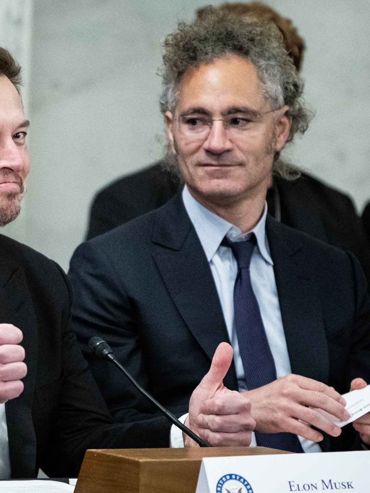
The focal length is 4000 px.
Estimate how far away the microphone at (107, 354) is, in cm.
501.5
